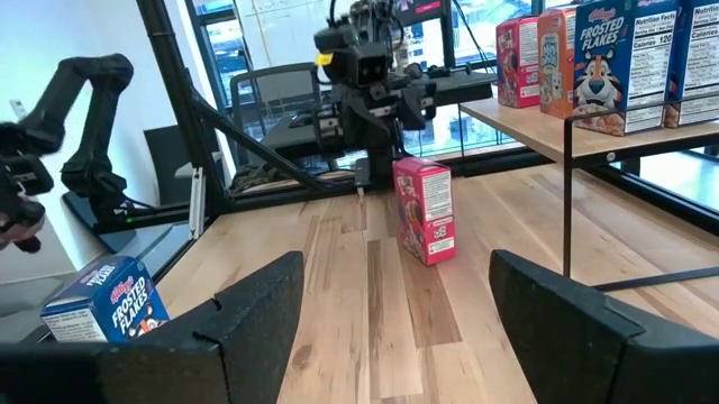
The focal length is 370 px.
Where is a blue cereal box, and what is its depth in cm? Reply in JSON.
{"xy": [108, 309], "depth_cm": 28.7}
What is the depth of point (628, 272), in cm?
38.7
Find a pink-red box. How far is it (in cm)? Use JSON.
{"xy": [422, 177], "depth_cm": 42.2}
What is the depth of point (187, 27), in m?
3.330
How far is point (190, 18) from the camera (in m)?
3.330
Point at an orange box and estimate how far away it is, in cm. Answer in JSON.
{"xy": [557, 18], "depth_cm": 41.5}
